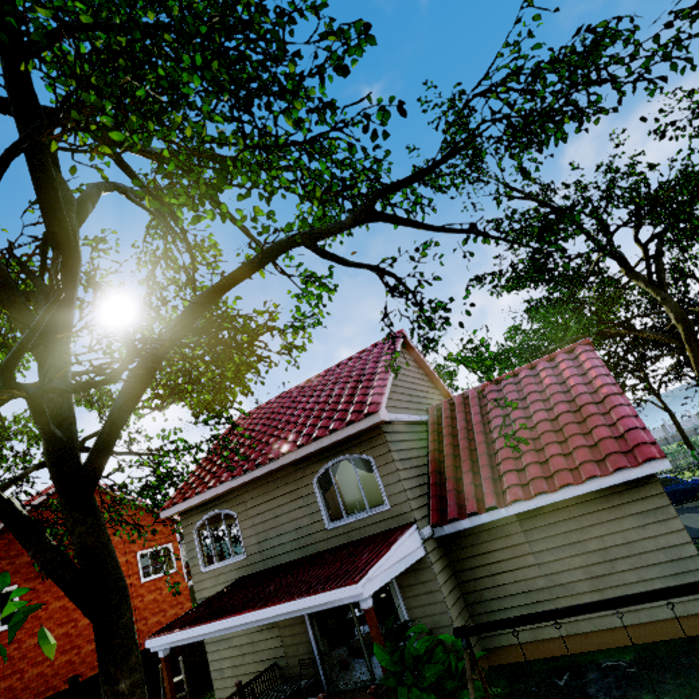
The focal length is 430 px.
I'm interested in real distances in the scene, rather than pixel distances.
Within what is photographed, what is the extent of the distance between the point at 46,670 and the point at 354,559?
15.3 metres

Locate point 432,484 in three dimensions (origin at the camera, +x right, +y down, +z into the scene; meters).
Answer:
(2.24, 3.70, 11.50)

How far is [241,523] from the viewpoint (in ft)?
41.6

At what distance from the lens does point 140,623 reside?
18872mm

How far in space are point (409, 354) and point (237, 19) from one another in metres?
11.7

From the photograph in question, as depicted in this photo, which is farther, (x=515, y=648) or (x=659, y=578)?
(x=515, y=648)

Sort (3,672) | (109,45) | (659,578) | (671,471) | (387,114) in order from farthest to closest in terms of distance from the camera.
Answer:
(671,471) > (3,672) > (659,578) > (387,114) > (109,45)

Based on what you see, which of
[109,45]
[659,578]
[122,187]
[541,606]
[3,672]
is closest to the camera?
[109,45]

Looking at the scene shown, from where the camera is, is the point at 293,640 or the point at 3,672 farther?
the point at 3,672

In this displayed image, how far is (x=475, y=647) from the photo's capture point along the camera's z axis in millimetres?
9648

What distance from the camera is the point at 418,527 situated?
396 inches

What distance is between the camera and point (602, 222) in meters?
15.3

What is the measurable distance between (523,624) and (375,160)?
10928mm

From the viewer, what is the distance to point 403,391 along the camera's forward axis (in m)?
13.5

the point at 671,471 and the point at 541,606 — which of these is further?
the point at 671,471

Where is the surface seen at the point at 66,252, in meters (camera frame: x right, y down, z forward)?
(-3.49, -1.18, 5.34)

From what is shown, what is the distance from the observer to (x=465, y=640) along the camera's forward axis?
5.22 m

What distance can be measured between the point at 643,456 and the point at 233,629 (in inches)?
356

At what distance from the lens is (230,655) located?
1212 centimetres

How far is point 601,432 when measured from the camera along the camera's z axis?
9.67 metres

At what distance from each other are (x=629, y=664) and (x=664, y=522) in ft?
9.20

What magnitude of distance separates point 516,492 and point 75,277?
9430mm

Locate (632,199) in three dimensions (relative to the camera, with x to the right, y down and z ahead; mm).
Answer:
(8195, -4290, 12798)
